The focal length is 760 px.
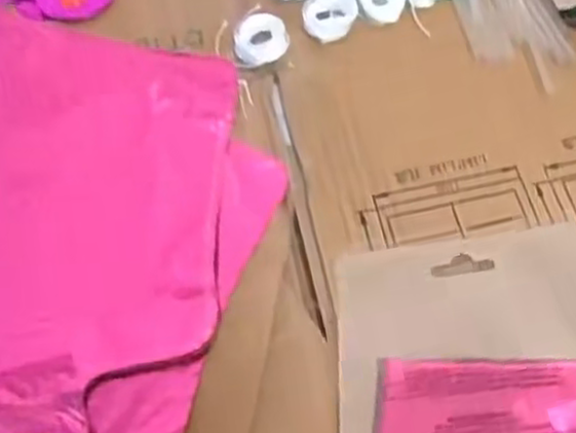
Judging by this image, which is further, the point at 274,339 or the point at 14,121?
the point at 14,121

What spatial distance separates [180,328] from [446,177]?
0.476 feet

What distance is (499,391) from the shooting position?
292mm

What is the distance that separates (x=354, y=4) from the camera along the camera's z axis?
0.424 meters

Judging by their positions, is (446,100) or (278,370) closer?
(278,370)

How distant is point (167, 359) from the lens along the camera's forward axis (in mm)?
331

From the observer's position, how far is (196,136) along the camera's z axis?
1.295 ft

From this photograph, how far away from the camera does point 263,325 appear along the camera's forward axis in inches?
13.38

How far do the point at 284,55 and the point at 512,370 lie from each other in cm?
21.1

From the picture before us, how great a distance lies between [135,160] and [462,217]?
16.5 cm

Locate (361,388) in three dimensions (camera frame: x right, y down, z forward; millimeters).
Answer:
(31, 71, 319)

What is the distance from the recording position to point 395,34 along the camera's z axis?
0.418m

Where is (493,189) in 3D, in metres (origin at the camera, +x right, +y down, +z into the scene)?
(0.100, -0.013, 0.366)

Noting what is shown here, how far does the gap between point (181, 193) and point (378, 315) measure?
11.6cm

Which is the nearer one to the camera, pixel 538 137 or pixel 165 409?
pixel 165 409

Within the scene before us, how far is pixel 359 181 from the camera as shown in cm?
37.2

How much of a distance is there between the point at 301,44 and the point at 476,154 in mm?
116

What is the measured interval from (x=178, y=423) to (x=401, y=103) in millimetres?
192

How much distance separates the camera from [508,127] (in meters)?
0.382

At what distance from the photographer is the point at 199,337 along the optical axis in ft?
1.101

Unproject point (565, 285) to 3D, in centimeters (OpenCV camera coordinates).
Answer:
(11.6, 2.9, 31.1)
